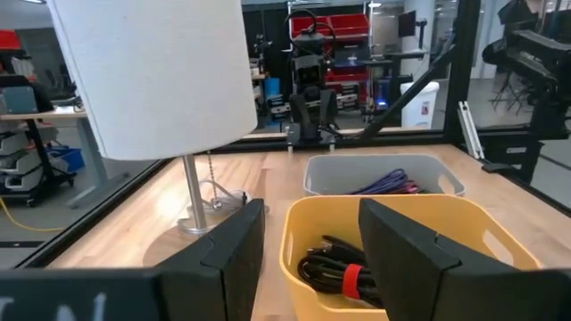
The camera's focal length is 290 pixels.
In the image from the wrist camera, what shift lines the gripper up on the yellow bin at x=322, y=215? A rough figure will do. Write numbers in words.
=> right: thirty-one millimetres, then down: one hundred twenty-five millimetres
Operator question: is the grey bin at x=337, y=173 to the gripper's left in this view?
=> no
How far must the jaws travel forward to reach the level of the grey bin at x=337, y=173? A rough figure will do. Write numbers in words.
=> three hundred fifty-two millimetres
